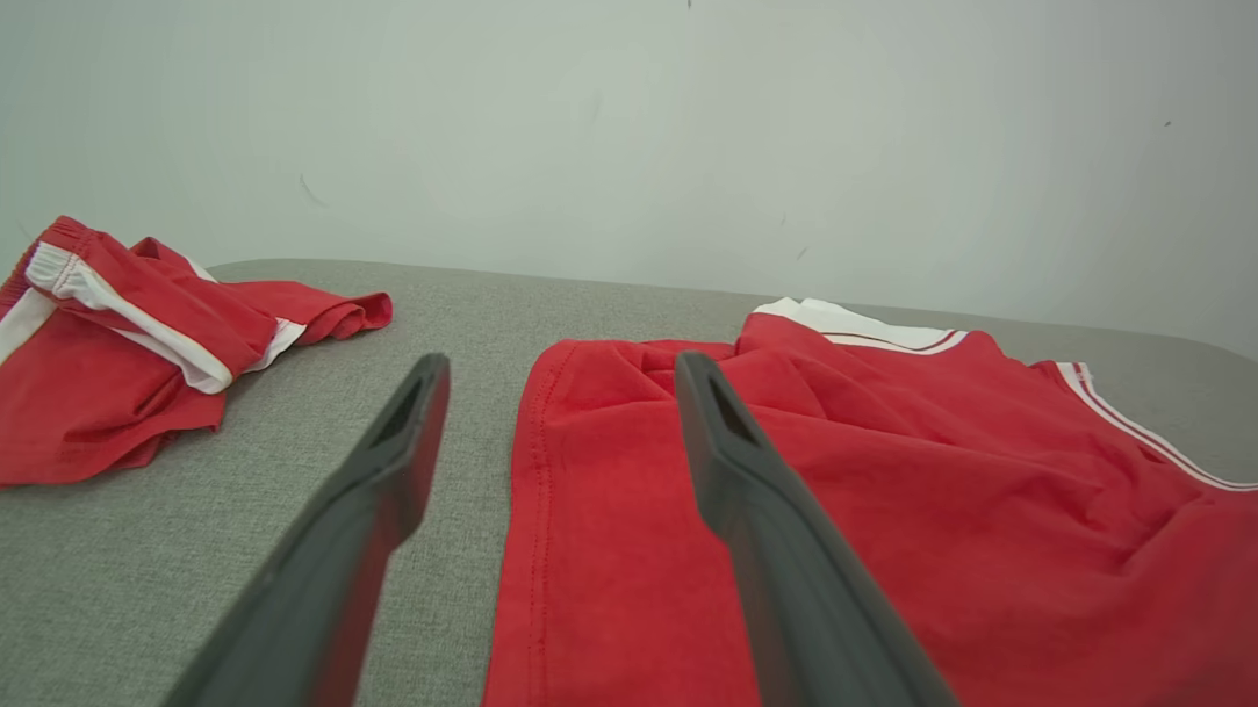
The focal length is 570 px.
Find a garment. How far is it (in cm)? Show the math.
Position in the image: (103, 355)
Endpoints: (52, 225), (177, 429)
Span in pixels = sqrt((177 - 52)^2 + (429 - 225)^2) = 239 px
Real span ≈ 10.5 cm
Distance = focal length * real span / span in pixels = 570 * 10.5 / 239 = 25.0 cm
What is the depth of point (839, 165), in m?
0.598
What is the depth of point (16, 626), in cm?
18.4
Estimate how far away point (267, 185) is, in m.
0.604
